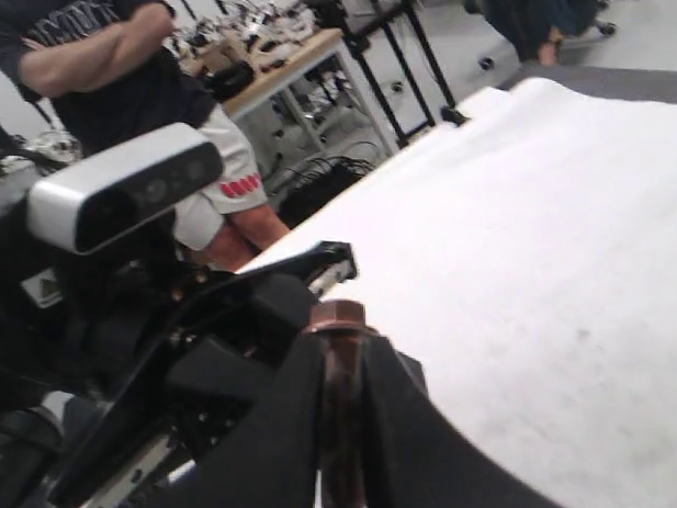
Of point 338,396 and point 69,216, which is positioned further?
point 69,216

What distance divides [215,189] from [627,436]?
1301 millimetres

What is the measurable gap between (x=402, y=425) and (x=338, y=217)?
0.64m

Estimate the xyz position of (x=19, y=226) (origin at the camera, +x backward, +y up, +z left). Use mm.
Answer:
(-218, 11, 128)

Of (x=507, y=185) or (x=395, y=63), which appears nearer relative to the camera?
(x=507, y=185)

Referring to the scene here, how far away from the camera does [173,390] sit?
0.18 meters

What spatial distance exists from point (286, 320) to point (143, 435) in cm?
6.4

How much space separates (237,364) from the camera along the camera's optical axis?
0.625 feet

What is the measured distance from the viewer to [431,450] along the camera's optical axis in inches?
3.00

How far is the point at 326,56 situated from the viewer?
69.57 inches

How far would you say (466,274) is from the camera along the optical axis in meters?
0.50

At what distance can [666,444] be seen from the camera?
0.31 m

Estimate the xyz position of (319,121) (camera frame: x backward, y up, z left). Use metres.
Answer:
(-3.309, 0.825, 0.116)

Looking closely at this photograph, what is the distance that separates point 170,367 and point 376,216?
0.48m

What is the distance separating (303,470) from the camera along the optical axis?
0.07 m

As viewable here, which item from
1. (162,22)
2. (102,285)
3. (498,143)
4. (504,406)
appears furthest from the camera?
(162,22)

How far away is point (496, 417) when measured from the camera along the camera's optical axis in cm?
37.5

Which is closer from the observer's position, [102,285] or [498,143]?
[102,285]

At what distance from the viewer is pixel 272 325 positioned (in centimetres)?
20.7

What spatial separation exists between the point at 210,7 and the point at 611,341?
3.47m

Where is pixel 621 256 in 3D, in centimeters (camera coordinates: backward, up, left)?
(-42.4, -0.1, -22.2)

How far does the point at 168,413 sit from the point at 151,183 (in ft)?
0.28

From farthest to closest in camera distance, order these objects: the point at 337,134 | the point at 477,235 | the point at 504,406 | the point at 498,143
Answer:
1. the point at 337,134
2. the point at 498,143
3. the point at 477,235
4. the point at 504,406
